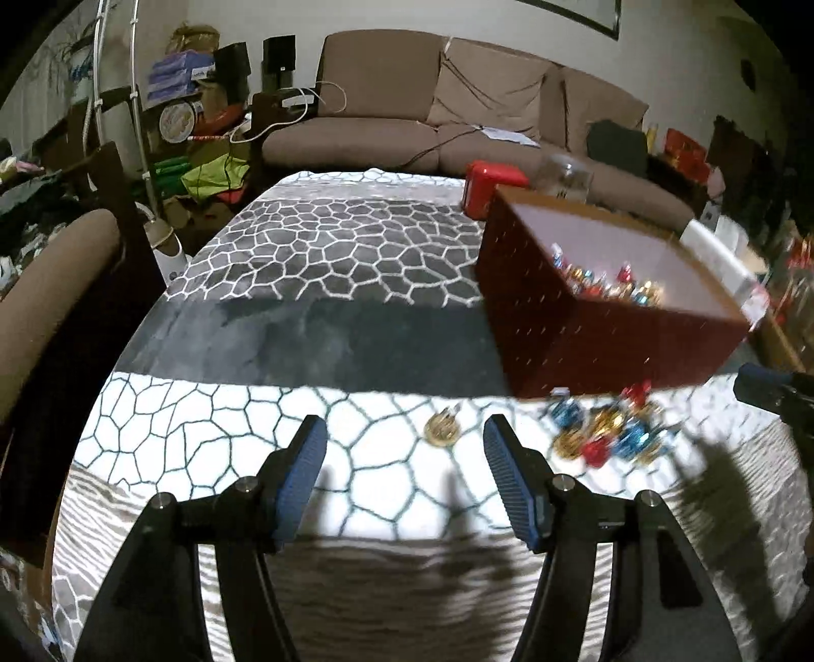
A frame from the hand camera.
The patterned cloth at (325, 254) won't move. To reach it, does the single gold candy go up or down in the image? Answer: up
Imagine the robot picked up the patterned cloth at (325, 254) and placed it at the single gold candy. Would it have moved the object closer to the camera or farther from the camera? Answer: closer
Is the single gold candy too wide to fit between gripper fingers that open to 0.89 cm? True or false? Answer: True
